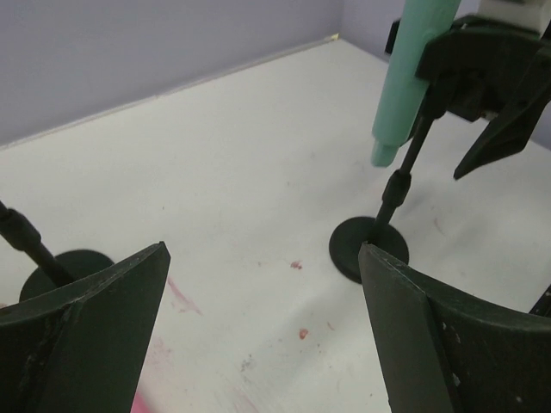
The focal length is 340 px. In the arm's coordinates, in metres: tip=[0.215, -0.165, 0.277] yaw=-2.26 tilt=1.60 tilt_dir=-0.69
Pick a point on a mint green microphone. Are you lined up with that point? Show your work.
Mint green microphone: pixel (427, 19)
Going straight down, the gripper lands at: (260, 397)
Error right in the image: about 0.105 m
Error up in the image: about 0.158 m
Image right, in the arm's axes = (cos(yaw), sin(yaw)) = (cos(-2.26), sin(-2.26)) = (-0.636, -0.772)
Image up, in the arm's axes = (-sin(yaw), cos(yaw)) = (0.772, -0.636)
Move = error right * image right + error up * image up = 0.105 * (-0.636, -0.772) + 0.158 * (0.772, -0.636) = (0.055, -0.182) m
New position = tip + move = (0.215, -0.165) + (0.055, -0.182) = (0.270, -0.347) m
Length of the move = sqrt(0.055^2 + (-0.182)^2) = 0.190 m
Lined up (within 0.02 m)? 0.190 >= 0.02, so no
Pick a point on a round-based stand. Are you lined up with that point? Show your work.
Round-based stand: pixel (350, 234)
Going straight down, the gripper lands at: (260, 397)
Error right in the image: about 0.122 m
Error up in the image: about 0.204 m
Image right, in the arm's axes = (cos(yaw), sin(yaw)) = (cos(-2.26), sin(-2.26)) = (-0.636, -0.772)
Image up, in the arm's axes = (-sin(yaw), cos(yaw)) = (0.772, -0.636)
Move = error right * image right + error up * image up = 0.122 * (-0.636, -0.772) + 0.204 * (0.772, -0.636) = (0.080, -0.224) m
New position = tip + move = (0.215, -0.165) + (0.080, -0.224) = (0.295, -0.389) m
Length of the move = sqrt(0.080^2 + (-0.224)^2) = 0.238 m
Lined up (within 0.02 m)? 0.238 >= 0.02, so no
